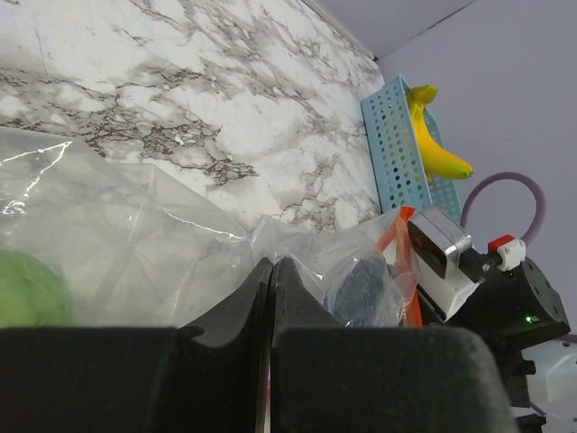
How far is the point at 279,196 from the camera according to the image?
0.37 meters

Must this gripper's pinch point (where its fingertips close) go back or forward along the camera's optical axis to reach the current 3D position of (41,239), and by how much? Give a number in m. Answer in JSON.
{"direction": "forward", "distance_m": 0.045}

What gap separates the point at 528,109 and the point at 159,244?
2.536 ft

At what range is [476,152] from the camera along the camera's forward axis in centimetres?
76.6

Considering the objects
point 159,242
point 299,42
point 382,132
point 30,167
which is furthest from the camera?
point 382,132

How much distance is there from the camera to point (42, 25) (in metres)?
0.22

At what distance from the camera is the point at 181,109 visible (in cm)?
29.7

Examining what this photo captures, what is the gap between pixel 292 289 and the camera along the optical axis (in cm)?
10.4

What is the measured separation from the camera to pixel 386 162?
0.59 m

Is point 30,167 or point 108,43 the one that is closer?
point 30,167

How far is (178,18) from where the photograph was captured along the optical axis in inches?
12.84

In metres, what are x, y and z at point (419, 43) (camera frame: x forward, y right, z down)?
(0.834, 0.304, -0.422)

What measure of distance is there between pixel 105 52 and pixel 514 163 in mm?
759

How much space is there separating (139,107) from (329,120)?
0.32 m

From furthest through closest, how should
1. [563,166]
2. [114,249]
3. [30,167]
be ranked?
[563,166] > [114,249] > [30,167]

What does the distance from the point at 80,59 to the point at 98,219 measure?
11.1cm

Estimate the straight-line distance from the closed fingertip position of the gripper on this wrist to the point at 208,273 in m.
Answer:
0.14

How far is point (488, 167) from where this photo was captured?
75.4cm

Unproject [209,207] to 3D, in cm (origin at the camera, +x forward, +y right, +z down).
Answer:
(29.3, -6.8, -1.1)

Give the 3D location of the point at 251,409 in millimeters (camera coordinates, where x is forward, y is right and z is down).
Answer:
(69, -8, 37)

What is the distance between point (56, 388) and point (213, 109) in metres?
0.33

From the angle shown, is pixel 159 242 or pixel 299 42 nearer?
pixel 159 242

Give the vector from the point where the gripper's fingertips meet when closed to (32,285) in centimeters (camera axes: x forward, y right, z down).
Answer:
(3.0, -12.6, 1.4)

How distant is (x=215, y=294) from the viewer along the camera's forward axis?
274mm

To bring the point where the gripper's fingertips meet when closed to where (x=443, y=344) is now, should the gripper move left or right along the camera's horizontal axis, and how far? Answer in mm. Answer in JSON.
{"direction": "right", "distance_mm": 21}

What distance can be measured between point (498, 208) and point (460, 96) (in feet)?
0.86

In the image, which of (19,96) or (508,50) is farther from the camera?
(508,50)
